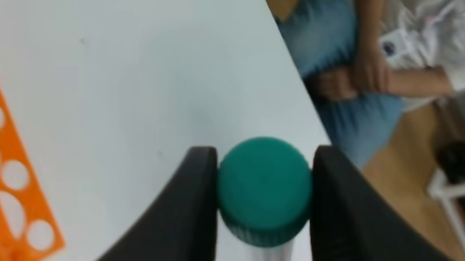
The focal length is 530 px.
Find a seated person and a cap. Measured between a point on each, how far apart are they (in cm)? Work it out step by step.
Seated person: pixel (428, 17), depth ≈ 122.0 cm
Cap: pixel (265, 190), depth ≈ 10.9 cm
Difference across the image ≈ 42.3 cm
Depth difference = 122.0 - 10.9 = 111.1 cm
Straight-line distance = √(difference across the image² + depth difference²) = √(42.3² + 111.1²) = 118.9 cm
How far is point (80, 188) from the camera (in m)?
0.372
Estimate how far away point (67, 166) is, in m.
0.370
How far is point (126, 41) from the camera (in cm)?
46.2
